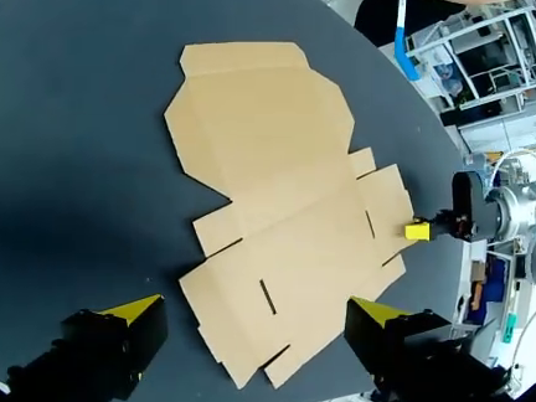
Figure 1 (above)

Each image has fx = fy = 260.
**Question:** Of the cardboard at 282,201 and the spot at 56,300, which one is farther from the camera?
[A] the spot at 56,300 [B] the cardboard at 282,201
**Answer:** B

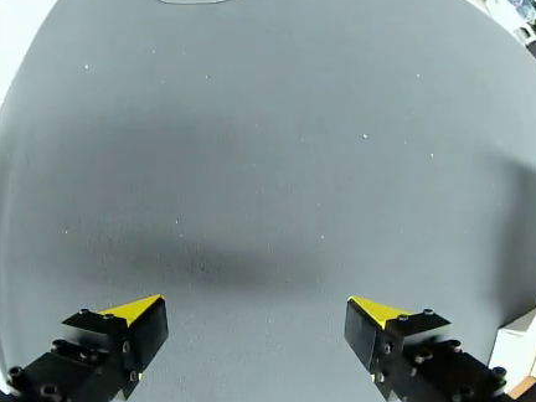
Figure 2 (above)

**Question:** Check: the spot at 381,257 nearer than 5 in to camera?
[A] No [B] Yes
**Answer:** A

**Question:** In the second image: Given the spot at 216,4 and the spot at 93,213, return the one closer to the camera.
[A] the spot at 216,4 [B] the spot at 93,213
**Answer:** B

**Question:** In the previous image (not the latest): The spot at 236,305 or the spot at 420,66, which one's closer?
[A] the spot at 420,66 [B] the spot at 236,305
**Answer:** B

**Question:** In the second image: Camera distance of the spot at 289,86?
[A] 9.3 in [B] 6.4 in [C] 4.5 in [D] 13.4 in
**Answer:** B

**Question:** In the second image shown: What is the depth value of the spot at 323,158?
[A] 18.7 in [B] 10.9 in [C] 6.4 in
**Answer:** C

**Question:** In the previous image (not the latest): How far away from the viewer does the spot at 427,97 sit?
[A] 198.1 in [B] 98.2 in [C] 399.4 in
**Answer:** B

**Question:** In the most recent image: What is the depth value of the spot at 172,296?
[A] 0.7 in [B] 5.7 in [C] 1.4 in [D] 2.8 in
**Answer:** B

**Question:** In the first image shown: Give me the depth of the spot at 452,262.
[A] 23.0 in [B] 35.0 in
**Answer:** A

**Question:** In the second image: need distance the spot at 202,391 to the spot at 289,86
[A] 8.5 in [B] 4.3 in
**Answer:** A

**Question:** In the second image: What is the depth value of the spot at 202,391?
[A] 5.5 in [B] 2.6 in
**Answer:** A

